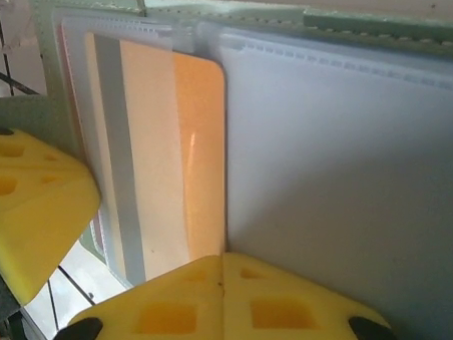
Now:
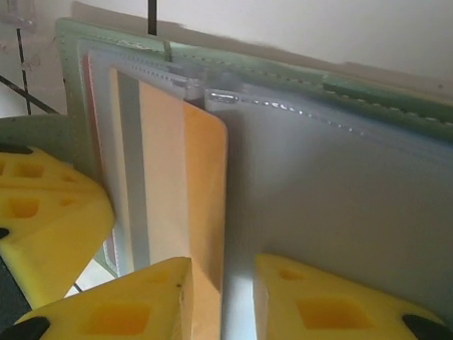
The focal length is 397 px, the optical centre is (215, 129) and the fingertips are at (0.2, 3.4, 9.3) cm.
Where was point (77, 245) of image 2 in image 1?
[60, 225]
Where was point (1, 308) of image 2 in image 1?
out of view
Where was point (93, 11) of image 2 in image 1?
out of view
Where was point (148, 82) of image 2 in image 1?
[131, 40]
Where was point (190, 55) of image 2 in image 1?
[165, 9]
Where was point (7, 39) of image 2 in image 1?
out of view
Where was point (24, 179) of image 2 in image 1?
[2, 158]
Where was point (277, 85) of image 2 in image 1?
[256, 28]
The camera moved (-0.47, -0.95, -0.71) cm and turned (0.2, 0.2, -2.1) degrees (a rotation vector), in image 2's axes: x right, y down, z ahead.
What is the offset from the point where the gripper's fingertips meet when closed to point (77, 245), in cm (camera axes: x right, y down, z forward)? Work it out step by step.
In image 1: (60, 225)
Lens distortion: small
Without the rotation = (60, 225) rotated by (-0.2, -0.2, 2.1) degrees = (55, 221)
Parallax in y = 221 - 245 = -24 px
Pixels from centre = 221 - 129 = 92 px
Depth = (focal length * move down - pixels from centre * move ahead) / parallax = (397 * (-0.95) - 92 * (-0.71)) / (-24) = (-377.15 - (-65.32)) / (-24) = -311.83 / (-24) = 13.0 cm
Right of the camera = (x - centre x) * depth / focal length = (77 - 215) * 13.0 / 397 = -4.5 cm
Down from the camera = (y - centre y) * depth / focal length = (245 - 129) * 13.0 / 397 = 3.8 cm
Offset = (right, down, depth) - fingertips = (-4.5, 3.8, 13.0) - (0.2, 3.4, 9.3) = (-4.7, 0.4, 3.7) cm
Is that point where the fingertips would close? no
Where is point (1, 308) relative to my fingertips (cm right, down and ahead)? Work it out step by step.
In image 1: out of view, so can't triangulate
Depth by eye ~ 11.6 cm
Right of the camera = (x - centre x) * depth / focal length = (1 - 215) * 11.6 / 397 = -6.3 cm
Down from the camera = (y - centre y) * depth / focal length = (308 - 129) * 11.6 / 397 = 5.2 cm
Offset = (right, down, depth) - fingertips = (-6.3, 5.2, 11.6) - (0.2, 3.4, 9.3) = (-6.5, 1.8, 2.3) cm
Is that point where the fingertips would close? no
